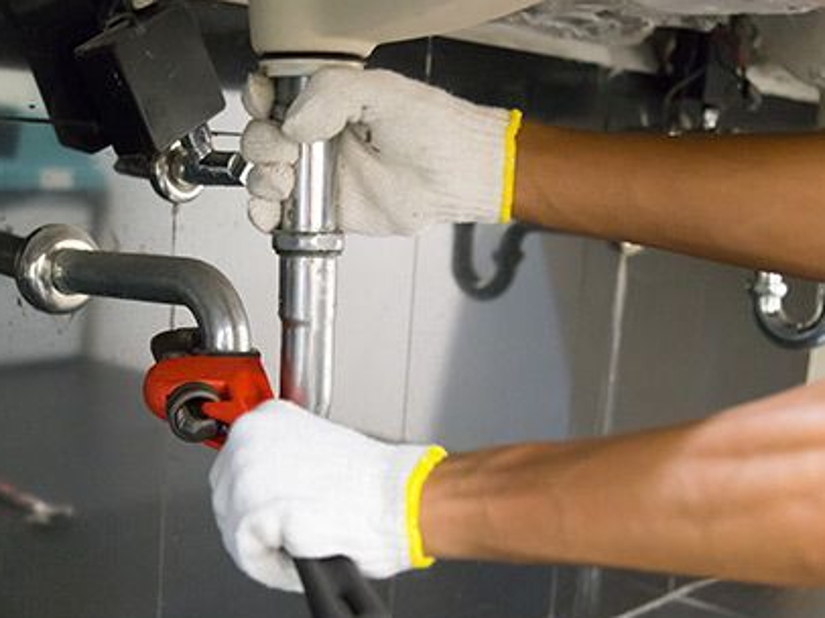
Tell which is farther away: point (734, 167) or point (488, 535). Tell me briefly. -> Looks like point (734, 167).
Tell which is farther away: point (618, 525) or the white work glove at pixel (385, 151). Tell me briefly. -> Looks like the white work glove at pixel (385, 151).
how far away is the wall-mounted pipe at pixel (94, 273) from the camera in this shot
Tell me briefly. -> That's 1.162 m.
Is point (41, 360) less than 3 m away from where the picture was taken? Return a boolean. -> true
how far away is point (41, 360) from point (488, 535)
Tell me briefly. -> Somewhere around 0.497 m.
